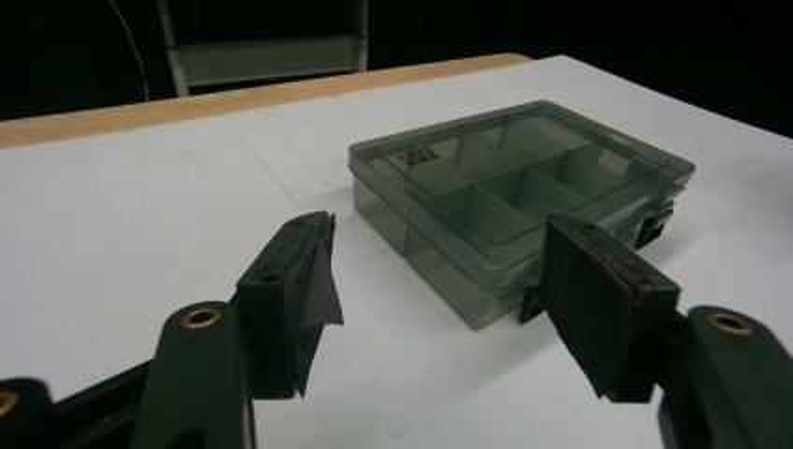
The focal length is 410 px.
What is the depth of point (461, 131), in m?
0.307
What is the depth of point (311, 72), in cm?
178.1
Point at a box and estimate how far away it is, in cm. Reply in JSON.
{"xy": [464, 182], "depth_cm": 24.6}
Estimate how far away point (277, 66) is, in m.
1.673
